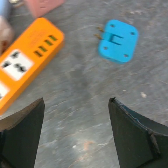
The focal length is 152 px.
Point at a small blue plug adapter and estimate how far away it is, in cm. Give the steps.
Position in the image: (117, 41)
Edges: (112, 60), (124, 22)
Apparent size = √((124 − 112)² + (60 − 22)²) = 40 px
Actual size ≈ 6.7 cm
Depth = focal length × actual size ÷ apparent size = 152 × 6.7 ÷ 40 = 25.5 cm
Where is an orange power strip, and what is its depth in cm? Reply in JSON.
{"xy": [14, 68], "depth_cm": 20.9}
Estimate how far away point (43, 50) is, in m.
0.216
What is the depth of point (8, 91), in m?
0.206
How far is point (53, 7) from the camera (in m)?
0.249
